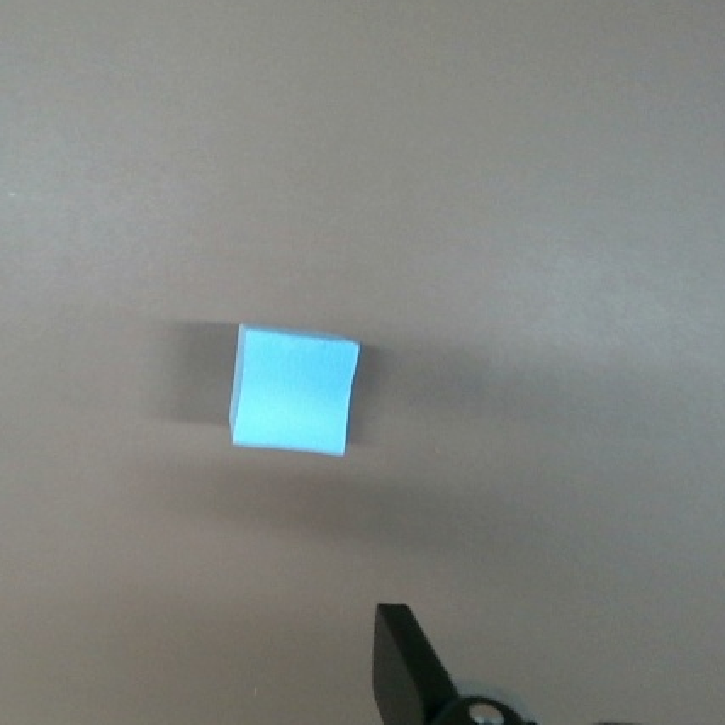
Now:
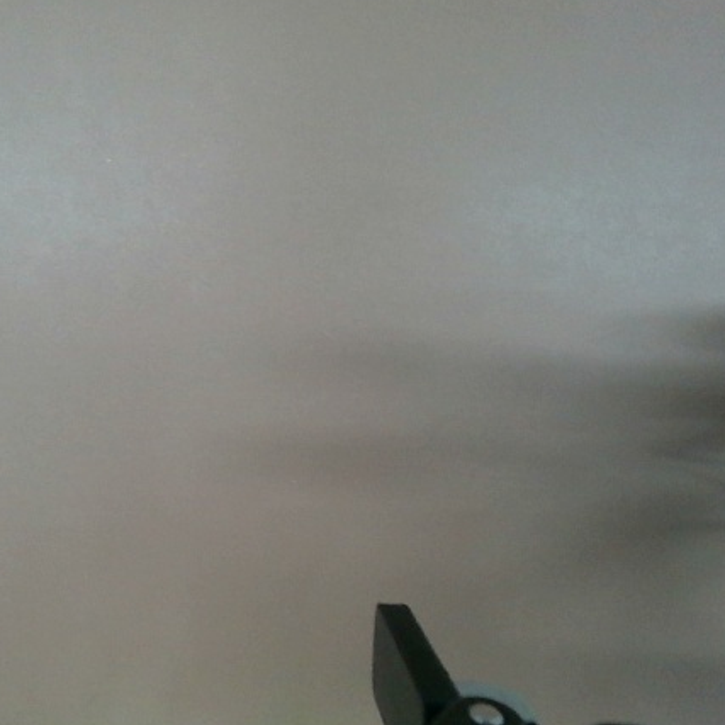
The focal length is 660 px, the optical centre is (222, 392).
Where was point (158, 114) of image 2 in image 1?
[97, 129]
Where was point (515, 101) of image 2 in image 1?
[640, 167]
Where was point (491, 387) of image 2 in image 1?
[558, 580]
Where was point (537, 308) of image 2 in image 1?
[637, 472]
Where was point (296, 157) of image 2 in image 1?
[304, 216]
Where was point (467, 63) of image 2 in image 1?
[576, 103]
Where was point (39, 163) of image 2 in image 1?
out of view
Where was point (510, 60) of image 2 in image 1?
[639, 105]
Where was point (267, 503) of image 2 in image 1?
[214, 720]
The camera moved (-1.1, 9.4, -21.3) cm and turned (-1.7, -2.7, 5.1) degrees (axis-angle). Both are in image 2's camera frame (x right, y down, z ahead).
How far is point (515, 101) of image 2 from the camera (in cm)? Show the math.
Match in image 1: (640, 167)
Lens distortion: small
Corrected for the turn = (640, 167) rotated by (1.7, 2.7, -5.1) degrees = (666, 98)
Disparity in x = 666 - 515 = 151 px
Pixels from centre = 666 - 222 = 444 px
Depth = (focal length × move right - pixels from centre × move ahead) / disparity = (660 × (-1.1) - 444 × (-21.3)) / 151 = (-726 - (-9457.2)) / 151 = 8731.2 / 151 = 57.8 cm
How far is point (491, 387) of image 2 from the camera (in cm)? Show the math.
Match in image 1: (558, 580)
Lens distortion: small
Corrected for the turn = (558, 580) rotated by (1.7, 2.7, -5.1) degrees = (610, 531)
Disparity in y = 531 - 387 = 144 px
Pixels from centre = 531 - 392 = 139 px
Depth = (focal length × move down - pixels from centre × move ahead) / disparity = (660 × 9.4 - 139 × (-21.3)) / 144 = (6204 - (-2960.7)) / 144 = 9164.7 / 144 = 63.6 cm
